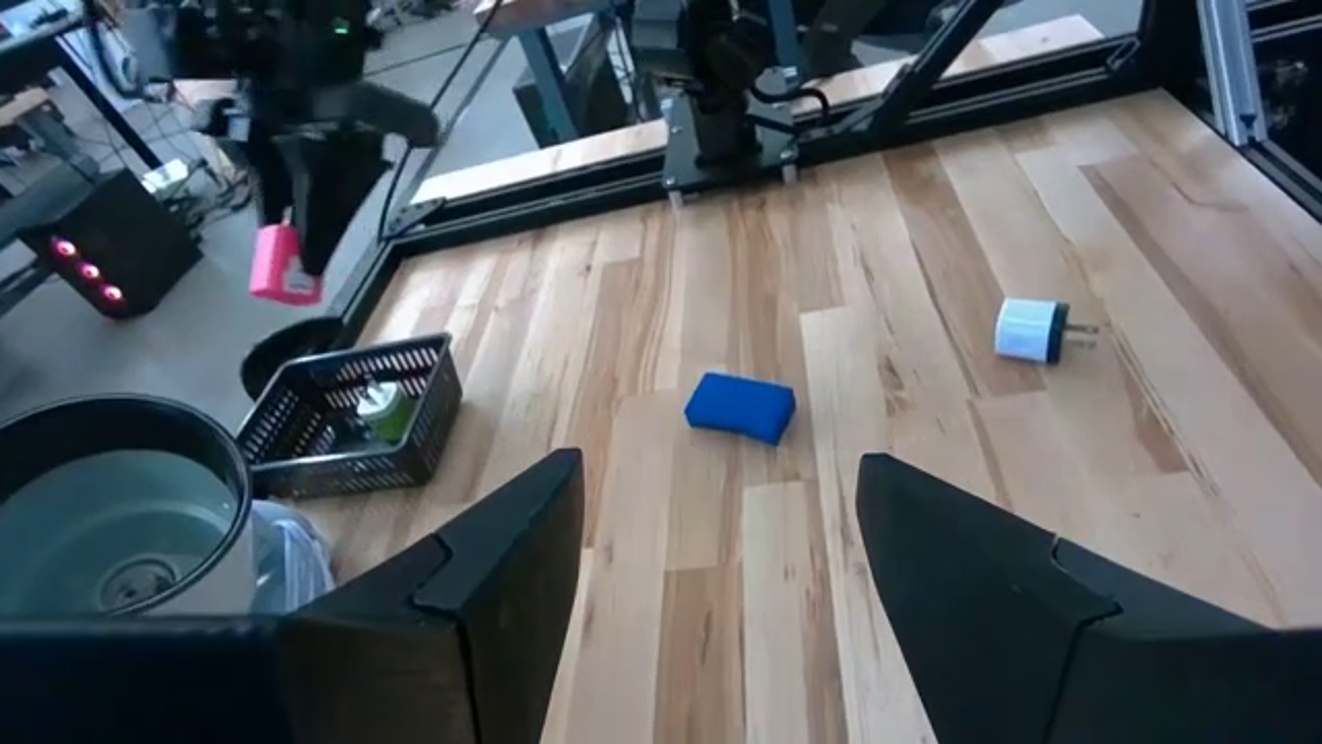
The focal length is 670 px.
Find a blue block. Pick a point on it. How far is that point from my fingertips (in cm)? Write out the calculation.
Where the fingertips would meet: pixel (727, 494), depth ≈ 11.0 cm
Blue block: pixel (736, 404), depth ≈ 41.2 cm
Ahead = object depth − fingertip depth = 41.2 − 11.0 = 30.2 cm
Right of the fingertips ≈ 3.4 cm
Down from the fingertips ≈ -0.3 cm
Total distance = √(ahead² + right² + down²) = √(30.2² + 3.4² + (-0.3)²) = 30.4 cm
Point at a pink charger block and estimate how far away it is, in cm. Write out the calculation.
Pixel: (281, 282)
Opposite edges: (286, 224), (286, 302)
Size in the image = 302 − 224 = 78 px
Real size ≈ 4.5 cm
Depth = focal length × real size / size in the image = 670 × 4.5 / 78 = 38.7 cm
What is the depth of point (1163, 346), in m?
0.373
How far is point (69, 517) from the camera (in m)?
0.318
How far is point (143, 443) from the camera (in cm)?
32.0
